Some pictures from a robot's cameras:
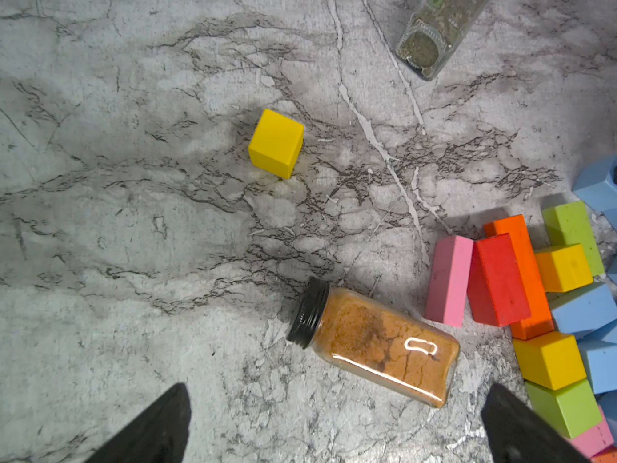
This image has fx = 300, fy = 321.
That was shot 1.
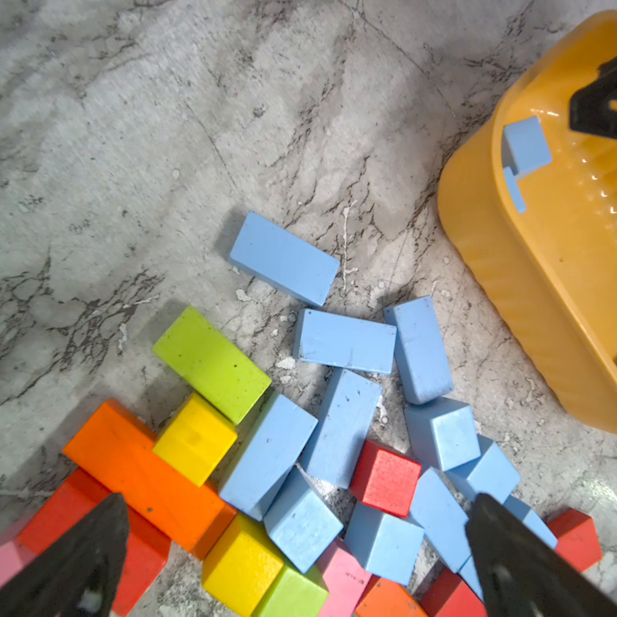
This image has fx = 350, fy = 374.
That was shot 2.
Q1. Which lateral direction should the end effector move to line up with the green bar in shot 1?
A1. Right

